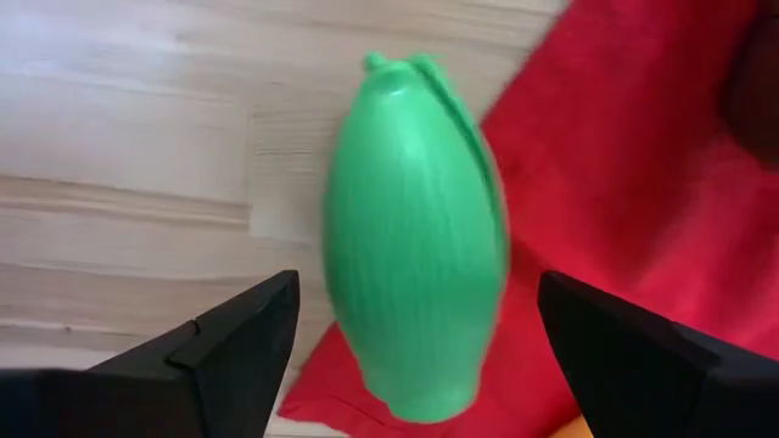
To face the red cloth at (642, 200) head-on, the hand should translate 0.07 m right and 0.02 m up.
From the viewpoint of this photo, the ribbed green toy vegetable is 0.08 m away.
In the wrist view, the vertical jog that puts the tool tip in line with the ribbed green toy vegetable is 0.03 m up.
The camera is separated from the red cloth by 0.13 m.
